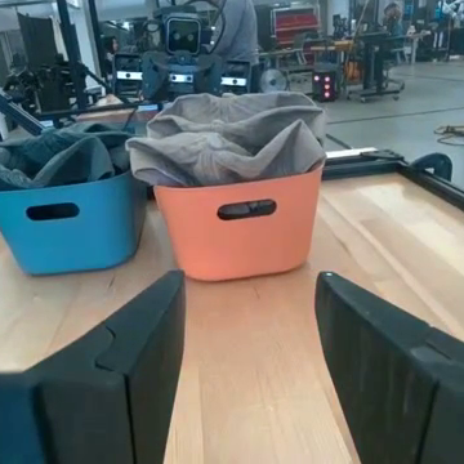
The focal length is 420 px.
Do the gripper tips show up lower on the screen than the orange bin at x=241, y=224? yes
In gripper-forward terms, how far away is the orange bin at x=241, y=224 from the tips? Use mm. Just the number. 328
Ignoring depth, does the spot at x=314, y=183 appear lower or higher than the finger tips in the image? higher
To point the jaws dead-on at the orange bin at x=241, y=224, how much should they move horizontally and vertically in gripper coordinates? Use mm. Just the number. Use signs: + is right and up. 25, -97
